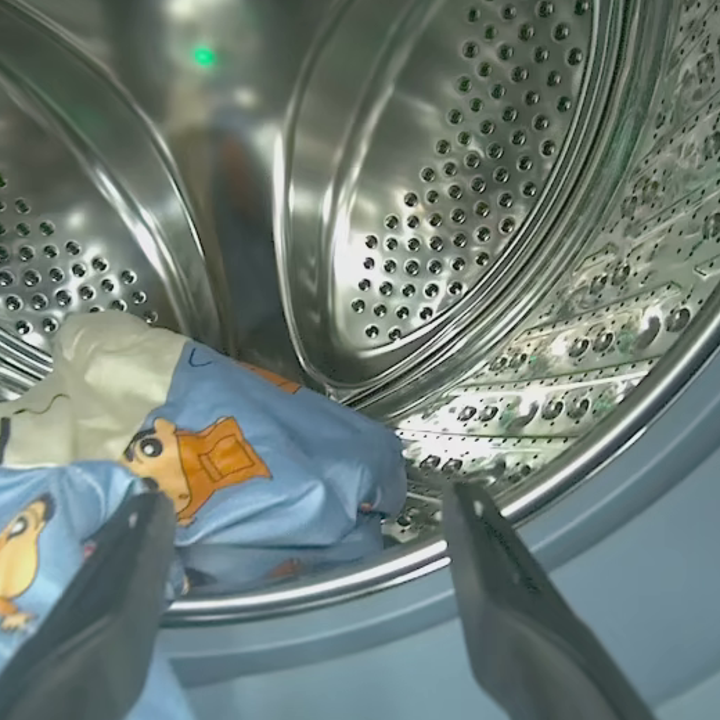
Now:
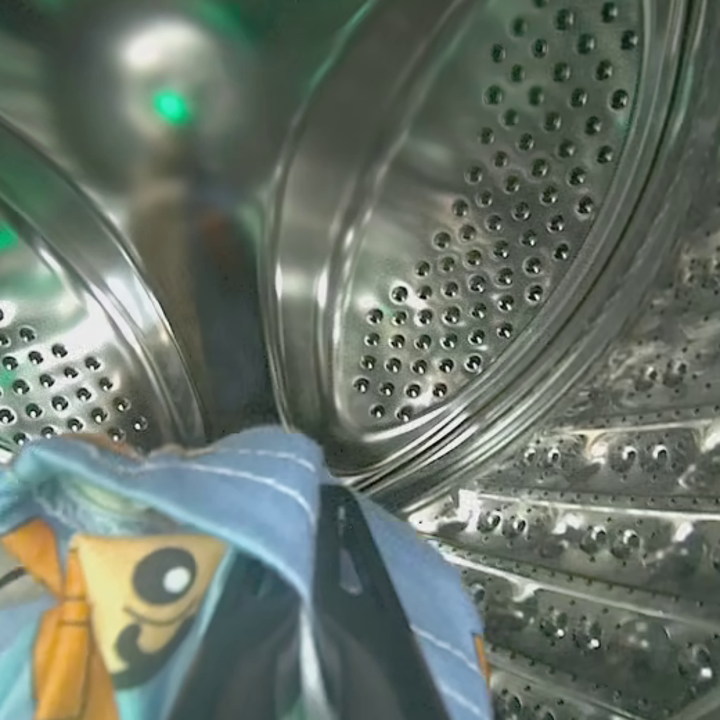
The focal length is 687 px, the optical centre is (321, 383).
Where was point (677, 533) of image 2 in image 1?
[619, 390]
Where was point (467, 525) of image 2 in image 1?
[449, 419]
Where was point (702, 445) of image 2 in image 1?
[640, 322]
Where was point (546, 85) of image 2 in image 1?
[513, 42]
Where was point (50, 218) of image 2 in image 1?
[104, 140]
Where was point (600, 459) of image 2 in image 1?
[560, 351]
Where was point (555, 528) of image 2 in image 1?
[522, 408]
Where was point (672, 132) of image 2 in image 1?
[618, 88]
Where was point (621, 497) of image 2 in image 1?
[575, 375]
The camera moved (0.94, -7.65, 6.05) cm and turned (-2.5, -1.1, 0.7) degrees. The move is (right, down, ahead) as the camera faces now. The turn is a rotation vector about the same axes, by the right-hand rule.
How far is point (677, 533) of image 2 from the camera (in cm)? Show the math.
Same point in image 1: (619, 390)
Lens distortion: small
With the camera's turn undone = (619, 390) rotated by (2.5, 1.1, -0.7) degrees = (635, 356)
Parallax in y = 356 - 533 = -177 px
Pixels from centre = 356 - 383 = -27 px
Depth = (focal length * move down - pixels from centre * move ahead) / parallax = (687 * (-7.65) - (-27) * 6.05) / (-177) = (-5255.55 - (-163.35)) / (-177) = -5092.2 / (-177) = 28.8 cm
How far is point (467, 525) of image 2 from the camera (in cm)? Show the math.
Same point in image 1: (449, 419)
Lens distortion: small
With the camera's turn undone = (449, 419) rotated by (2.5, 1.1, -0.7) degrees = (463, 387)
Parallax in y = 387 - 525 = -138 px
Pixels from centre = 387 - 383 = 4 px
Depth = (focal length * move down - pixels from centre * move ahead) / parallax = (687 * (-7.65) - 4 * 6.05) / (-138) = (-5255.55 - 24.2) / (-138) = -5279.75 / (-138) = 38.3 cm
